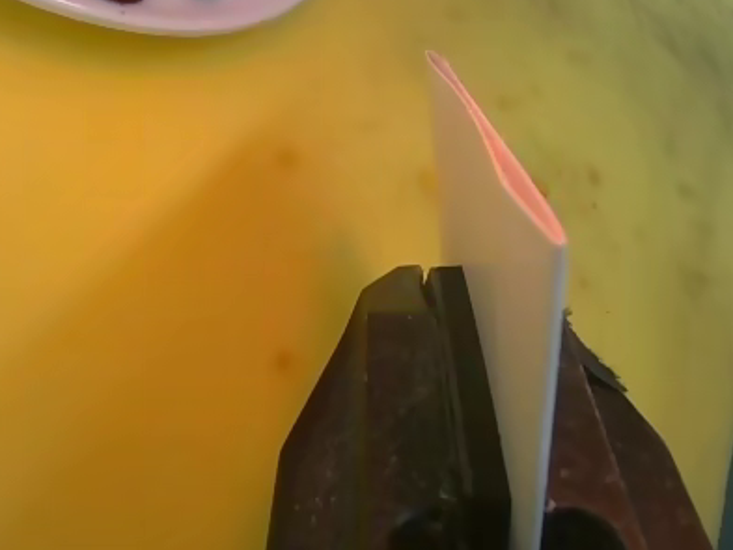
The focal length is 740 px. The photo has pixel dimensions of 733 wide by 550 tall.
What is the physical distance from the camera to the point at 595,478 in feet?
0.174

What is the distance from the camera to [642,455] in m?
0.058

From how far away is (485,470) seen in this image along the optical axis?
2.15 inches

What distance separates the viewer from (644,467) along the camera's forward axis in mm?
57

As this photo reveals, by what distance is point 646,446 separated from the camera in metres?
0.059
